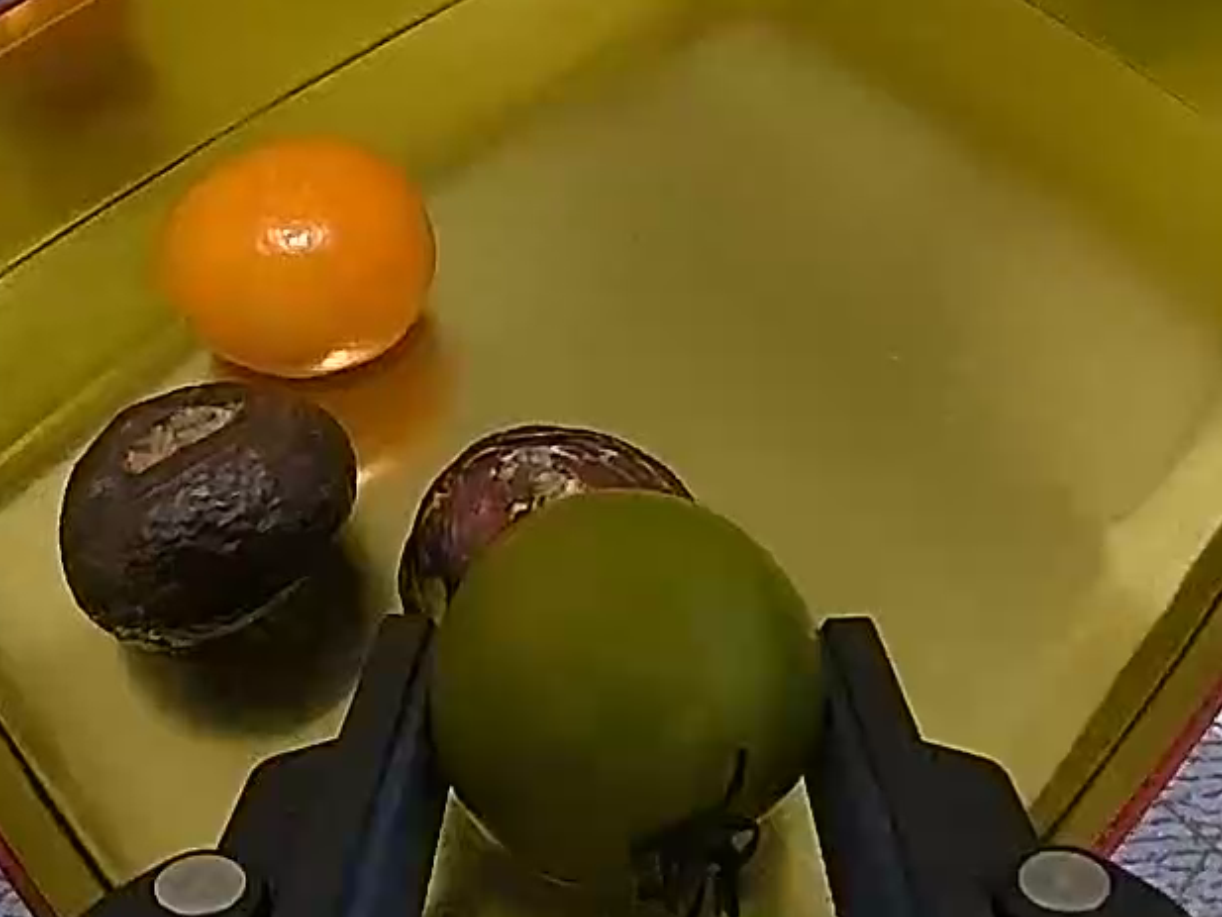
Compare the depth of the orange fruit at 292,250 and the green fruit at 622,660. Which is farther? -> orange fruit
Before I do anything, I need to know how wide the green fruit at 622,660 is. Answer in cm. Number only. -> 3.3
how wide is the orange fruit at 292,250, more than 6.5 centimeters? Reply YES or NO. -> NO
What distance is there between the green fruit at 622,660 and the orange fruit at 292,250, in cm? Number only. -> 8.8
